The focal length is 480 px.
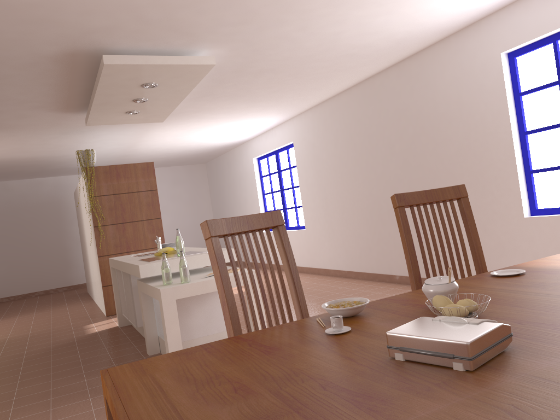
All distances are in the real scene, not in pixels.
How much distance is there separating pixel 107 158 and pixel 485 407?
9181 millimetres

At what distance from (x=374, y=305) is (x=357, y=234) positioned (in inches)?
201

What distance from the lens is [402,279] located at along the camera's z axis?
5.74 meters

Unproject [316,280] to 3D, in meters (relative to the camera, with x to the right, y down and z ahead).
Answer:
(0.53, 1.01, 7.00)

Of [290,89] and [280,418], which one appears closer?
[280,418]

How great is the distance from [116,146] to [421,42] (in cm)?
528

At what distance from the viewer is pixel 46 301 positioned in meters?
9.18

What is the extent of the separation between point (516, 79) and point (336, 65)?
1.77 m

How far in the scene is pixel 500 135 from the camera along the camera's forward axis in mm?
4294

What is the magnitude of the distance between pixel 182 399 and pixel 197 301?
3.06 meters

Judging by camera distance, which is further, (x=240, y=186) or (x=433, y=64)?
(x=240, y=186)

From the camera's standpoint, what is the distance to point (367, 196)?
6.18m

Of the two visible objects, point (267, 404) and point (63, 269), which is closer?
point (267, 404)

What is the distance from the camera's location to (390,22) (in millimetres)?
4062

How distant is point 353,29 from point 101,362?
11.6 ft

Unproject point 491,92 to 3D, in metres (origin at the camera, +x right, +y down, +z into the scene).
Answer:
(1.88, -1.05, 4.32)

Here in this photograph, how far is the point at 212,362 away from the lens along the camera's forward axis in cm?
109

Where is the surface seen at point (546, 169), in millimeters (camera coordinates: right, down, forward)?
(2218, -334, 4035)

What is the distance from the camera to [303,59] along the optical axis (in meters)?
4.76

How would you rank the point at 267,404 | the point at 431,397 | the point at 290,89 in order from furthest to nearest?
the point at 290,89, the point at 267,404, the point at 431,397

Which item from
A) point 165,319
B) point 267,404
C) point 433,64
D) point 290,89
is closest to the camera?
point 267,404

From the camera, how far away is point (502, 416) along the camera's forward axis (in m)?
0.66

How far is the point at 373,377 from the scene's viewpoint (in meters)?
0.86
